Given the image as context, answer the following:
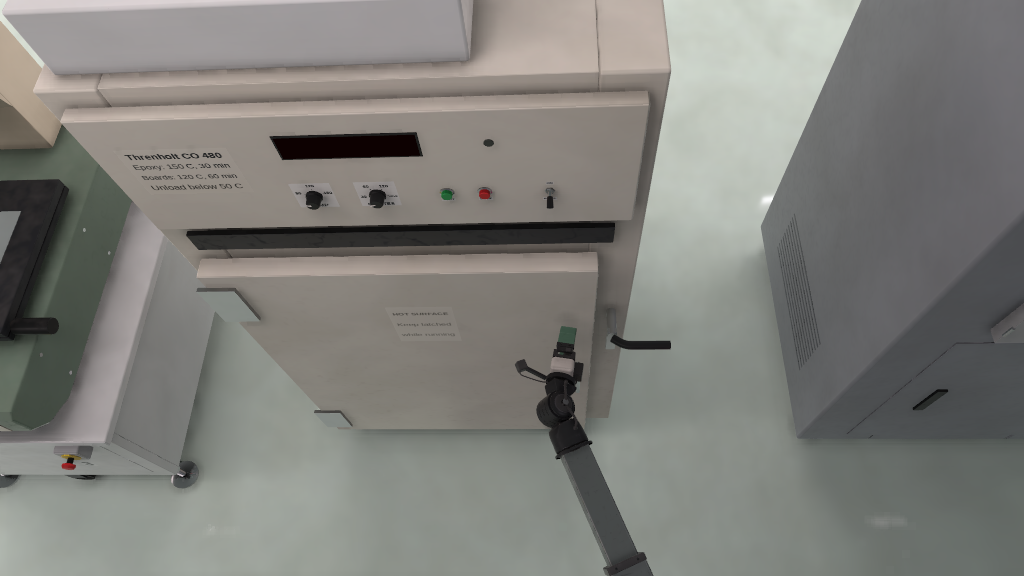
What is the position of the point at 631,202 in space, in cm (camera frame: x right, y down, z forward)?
(22.4, -16.0, 135.3)

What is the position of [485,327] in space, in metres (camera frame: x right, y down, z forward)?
(-0.066, 0.099, 1.809)

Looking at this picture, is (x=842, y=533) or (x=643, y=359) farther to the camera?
(x=643, y=359)

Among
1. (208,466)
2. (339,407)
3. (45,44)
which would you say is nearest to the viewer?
(45,44)

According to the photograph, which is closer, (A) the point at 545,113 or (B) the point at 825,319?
(A) the point at 545,113

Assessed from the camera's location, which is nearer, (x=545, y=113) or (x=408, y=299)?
(x=545, y=113)

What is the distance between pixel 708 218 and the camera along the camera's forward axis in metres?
3.122

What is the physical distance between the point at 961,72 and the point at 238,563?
8.578ft

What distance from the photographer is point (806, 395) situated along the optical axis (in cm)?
245.0

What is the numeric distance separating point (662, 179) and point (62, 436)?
2.473 m

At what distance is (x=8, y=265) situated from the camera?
2.074 meters

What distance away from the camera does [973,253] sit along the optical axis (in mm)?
1455

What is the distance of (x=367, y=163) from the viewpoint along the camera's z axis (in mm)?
1262

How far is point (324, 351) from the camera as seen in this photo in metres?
1.965

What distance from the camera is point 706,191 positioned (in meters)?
3.188

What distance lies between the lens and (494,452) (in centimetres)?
270.2

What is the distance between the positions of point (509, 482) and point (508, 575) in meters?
0.319

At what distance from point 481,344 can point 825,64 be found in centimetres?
256.3

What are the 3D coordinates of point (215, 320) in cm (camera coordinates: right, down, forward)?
(-125.0, 13.7, 304.0)

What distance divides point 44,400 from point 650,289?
7.028ft

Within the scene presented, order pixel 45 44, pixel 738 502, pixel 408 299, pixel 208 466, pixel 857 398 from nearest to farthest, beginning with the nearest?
pixel 45 44 < pixel 408 299 < pixel 857 398 < pixel 738 502 < pixel 208 466

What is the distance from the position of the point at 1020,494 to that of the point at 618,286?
1.866 m

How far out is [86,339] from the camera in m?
2.254
